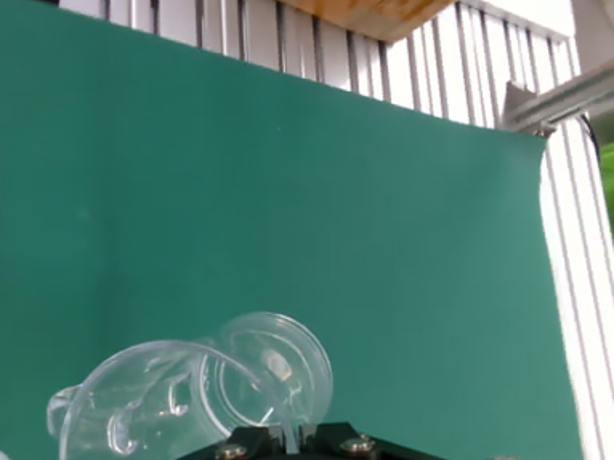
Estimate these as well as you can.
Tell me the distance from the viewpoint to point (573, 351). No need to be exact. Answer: Close to 0.76 metres.
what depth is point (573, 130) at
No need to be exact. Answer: 0.93 metres, roughly.
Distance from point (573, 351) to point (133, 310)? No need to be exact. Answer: Close to 0.48 metres.
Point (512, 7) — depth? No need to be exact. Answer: Looks like 0.94 metres.
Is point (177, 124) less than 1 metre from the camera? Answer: Yep
